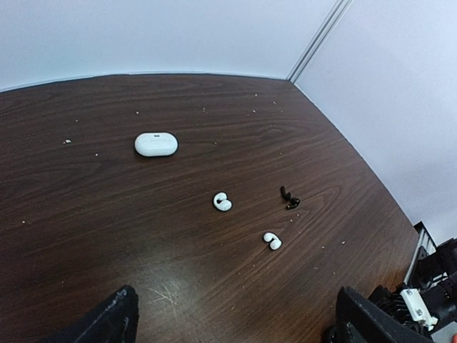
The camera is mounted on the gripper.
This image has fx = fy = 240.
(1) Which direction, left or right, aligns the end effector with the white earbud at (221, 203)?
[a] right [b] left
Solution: b
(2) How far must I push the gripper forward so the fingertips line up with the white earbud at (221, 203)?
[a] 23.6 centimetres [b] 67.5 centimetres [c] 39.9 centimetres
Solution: a
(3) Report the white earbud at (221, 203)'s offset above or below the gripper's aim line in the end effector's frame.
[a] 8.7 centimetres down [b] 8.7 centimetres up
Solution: a
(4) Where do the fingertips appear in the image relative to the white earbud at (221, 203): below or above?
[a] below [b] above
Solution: a
